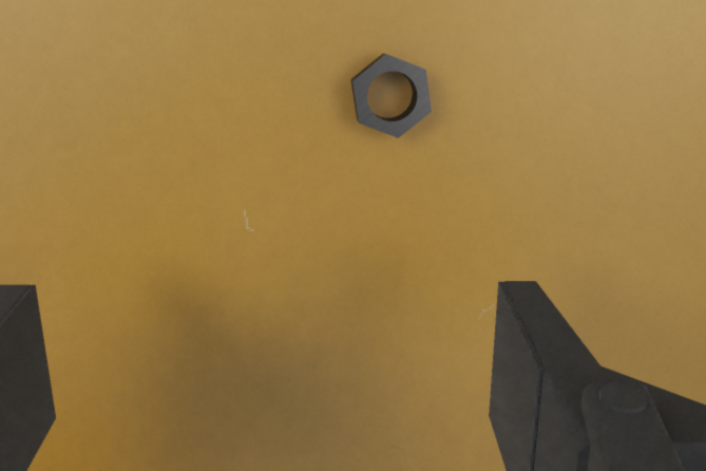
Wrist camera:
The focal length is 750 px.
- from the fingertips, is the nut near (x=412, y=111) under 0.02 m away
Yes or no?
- No.
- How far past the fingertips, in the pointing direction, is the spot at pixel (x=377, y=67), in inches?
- Around 1.2 in.
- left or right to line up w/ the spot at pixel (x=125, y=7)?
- Left.
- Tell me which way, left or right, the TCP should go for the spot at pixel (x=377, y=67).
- Right.
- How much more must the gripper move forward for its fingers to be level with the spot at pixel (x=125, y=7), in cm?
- Around 3.7 cm.
